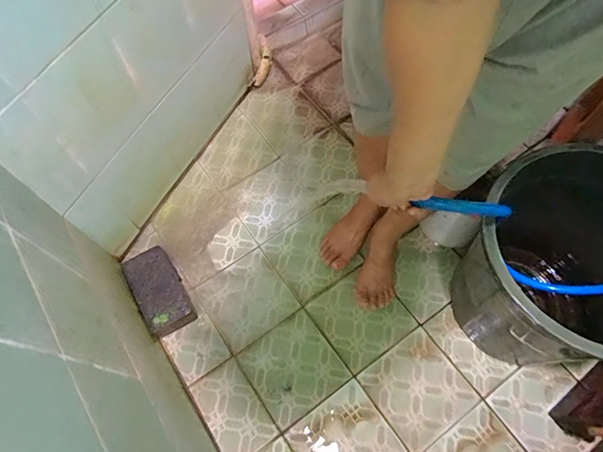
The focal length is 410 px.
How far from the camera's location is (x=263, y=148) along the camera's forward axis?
4.086 ft

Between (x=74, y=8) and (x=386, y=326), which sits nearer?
(x=74, y=8)

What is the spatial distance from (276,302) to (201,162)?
1.598 feet

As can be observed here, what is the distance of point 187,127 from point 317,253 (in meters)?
0.497

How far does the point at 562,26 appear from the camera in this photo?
1.545ft

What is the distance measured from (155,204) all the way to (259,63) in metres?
0.554

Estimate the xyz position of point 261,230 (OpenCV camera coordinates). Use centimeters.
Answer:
(-11.0, 1.2, 113.8)

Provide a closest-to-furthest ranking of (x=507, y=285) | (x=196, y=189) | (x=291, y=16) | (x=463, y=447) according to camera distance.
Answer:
1. (x=507, y=285)
2. (x=463, y=447)
3. (x=196, y=189)
4. (x=291, y=16)

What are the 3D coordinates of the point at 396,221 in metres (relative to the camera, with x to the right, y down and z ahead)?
(0.238, -0.011, 1.035)

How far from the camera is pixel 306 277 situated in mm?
1073

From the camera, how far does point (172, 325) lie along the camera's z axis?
3.345 feet

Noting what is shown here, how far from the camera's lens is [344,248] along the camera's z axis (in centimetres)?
106.6

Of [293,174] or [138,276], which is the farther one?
[293,174]

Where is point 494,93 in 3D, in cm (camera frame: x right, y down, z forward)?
(26.5, -18.2, 56.6)

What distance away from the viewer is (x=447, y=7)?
320 mm

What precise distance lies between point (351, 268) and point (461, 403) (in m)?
0.399

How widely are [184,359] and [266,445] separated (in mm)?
274

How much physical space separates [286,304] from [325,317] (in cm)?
10.5

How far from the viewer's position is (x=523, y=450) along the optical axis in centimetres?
89.7

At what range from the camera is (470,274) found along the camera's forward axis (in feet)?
2.792

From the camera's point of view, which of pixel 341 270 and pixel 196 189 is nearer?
pixel 341 270

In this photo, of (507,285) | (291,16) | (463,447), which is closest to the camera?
(507,285)

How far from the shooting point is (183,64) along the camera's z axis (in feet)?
3.283
